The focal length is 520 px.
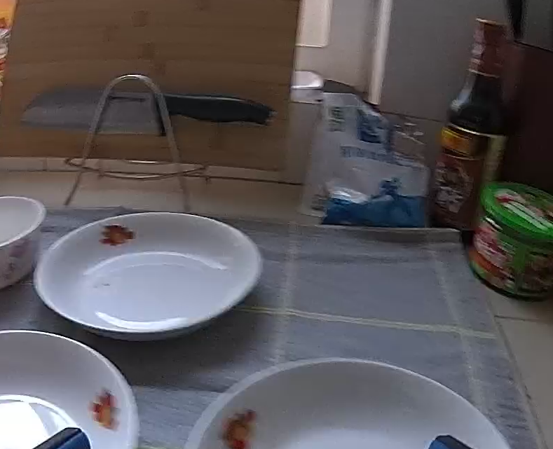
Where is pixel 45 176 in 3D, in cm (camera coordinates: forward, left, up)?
(64.8, 30.5, 7.2)

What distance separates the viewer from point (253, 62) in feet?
1.79

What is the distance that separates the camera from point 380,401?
30.0 cm

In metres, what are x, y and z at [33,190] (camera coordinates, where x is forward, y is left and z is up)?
(0.609, 0.305, 0.052)

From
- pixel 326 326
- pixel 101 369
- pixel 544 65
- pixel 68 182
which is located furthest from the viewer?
pixel 68 182

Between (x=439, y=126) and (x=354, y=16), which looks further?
(x=354, y=16)

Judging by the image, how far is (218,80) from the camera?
1.799 feet

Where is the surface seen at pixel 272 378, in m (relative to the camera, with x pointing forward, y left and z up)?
(0.294, 0.002, -0.089)

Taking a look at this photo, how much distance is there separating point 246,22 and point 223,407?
0.42 metres

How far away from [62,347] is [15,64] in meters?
0.41

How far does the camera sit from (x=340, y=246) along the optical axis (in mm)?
513

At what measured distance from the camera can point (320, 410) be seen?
29.6 cm

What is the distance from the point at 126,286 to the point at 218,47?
28.4 centimetres

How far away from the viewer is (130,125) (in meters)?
0.55

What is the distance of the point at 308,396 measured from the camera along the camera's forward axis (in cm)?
29.7

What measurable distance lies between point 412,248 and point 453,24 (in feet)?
0.90

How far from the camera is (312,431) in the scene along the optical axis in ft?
0.95

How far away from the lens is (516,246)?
439 millimetres

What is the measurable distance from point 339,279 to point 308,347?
102 mm

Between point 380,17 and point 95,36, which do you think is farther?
point 380,17

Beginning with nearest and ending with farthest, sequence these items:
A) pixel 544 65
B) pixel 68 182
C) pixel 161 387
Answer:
pixel 161 387
pixel 544 65
pixel 68 182

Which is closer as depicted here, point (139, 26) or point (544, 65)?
point (544, 65)

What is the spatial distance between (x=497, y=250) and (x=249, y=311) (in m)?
0.24
